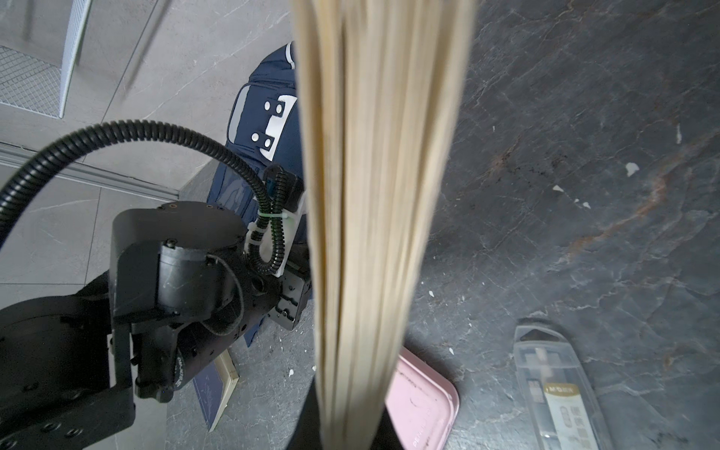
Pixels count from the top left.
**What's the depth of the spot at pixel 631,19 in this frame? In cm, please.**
22.1 centimetres or so.

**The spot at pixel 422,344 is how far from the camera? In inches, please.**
Maybe 11.1 inches.

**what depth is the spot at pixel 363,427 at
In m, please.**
Close to 0.063 metres.

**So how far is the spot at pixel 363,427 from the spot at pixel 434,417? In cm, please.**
Around 22.5 centimetres.

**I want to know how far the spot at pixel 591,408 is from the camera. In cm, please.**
Estimated at 19.1 centimetres.

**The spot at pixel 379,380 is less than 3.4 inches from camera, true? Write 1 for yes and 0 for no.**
1

